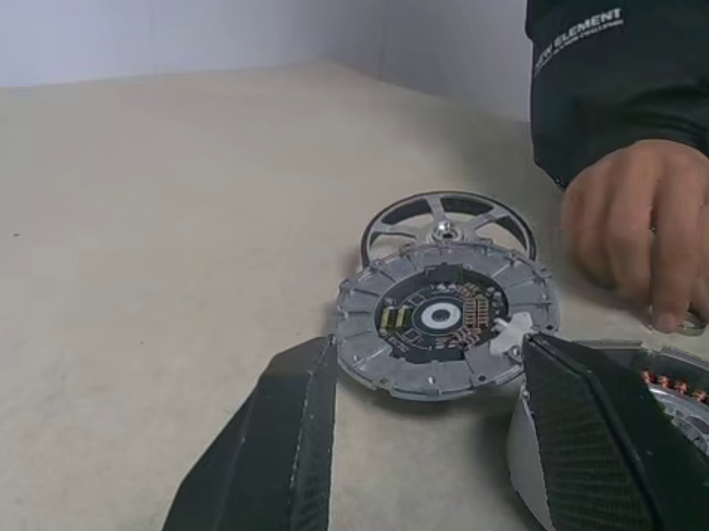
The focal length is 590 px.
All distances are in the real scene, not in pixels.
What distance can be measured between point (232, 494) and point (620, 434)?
4.5cm

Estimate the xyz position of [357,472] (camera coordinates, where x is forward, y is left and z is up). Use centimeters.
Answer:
(18.3, -0.1, -6.5)

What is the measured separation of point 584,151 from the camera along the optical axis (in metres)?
0.344

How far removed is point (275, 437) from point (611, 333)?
0.240 m

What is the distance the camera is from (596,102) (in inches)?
13.36

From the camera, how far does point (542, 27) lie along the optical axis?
423 millimetres

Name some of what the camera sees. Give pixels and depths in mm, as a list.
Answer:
- lid (444, 318): 235 mm

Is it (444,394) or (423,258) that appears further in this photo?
(423,258)

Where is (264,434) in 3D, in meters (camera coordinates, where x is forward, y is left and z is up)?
(0.071, 0.011, -0.021)

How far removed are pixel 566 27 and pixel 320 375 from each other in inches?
14.98

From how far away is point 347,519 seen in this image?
0.546 feet

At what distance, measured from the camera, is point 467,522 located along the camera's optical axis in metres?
0.169

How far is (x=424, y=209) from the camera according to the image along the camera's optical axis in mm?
309

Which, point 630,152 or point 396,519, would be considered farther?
point 630,152

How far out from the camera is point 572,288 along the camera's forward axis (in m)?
0.305

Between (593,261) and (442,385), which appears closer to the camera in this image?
(442,385)

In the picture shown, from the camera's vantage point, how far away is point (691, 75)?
1.059ft

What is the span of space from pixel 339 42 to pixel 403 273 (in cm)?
75.2
